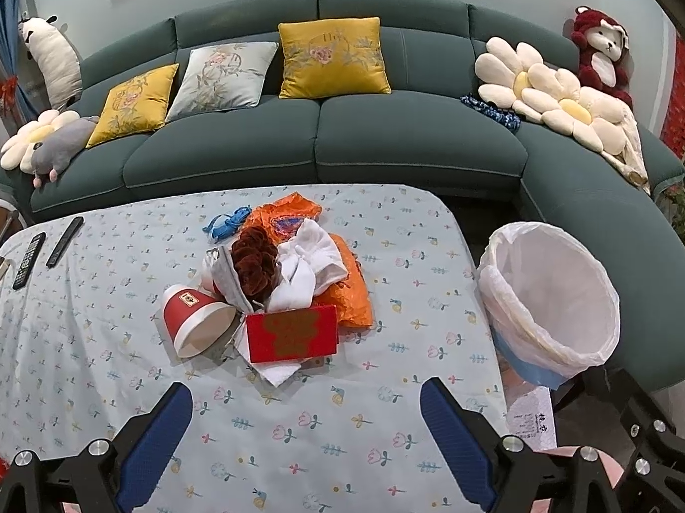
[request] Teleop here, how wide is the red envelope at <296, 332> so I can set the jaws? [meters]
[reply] 0.052 meters
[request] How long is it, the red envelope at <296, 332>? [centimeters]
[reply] 9.1 centimeters
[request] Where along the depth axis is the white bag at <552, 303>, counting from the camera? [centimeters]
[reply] 43.6 centimeters
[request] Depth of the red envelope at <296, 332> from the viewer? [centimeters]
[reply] 30.4 centimeters
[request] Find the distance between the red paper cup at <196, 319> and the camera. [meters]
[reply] 0.332 meters
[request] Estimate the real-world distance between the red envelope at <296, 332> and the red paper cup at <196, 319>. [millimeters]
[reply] 117 millimeters
